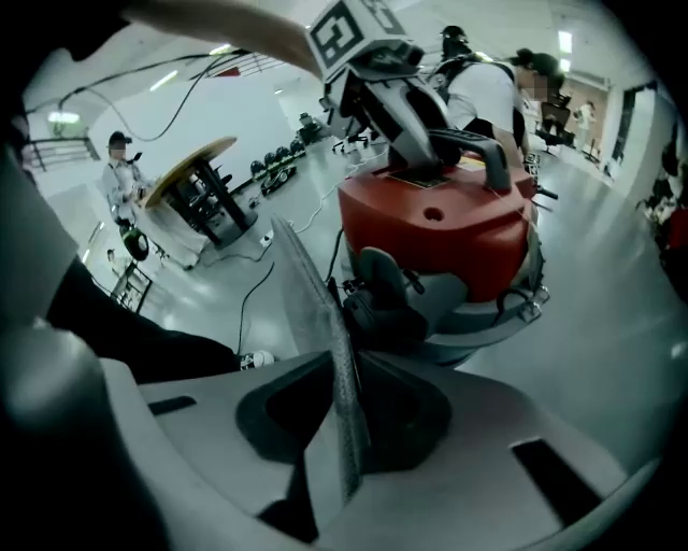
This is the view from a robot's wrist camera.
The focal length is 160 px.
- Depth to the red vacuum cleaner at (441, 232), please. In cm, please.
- 9 cm
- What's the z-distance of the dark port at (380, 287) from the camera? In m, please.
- 0.11 m
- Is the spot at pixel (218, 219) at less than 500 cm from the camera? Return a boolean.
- true
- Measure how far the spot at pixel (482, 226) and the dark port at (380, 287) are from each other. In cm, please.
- 8 cm
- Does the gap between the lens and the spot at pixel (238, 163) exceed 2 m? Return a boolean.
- true
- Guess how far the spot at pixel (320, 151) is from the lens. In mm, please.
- 3098 mm
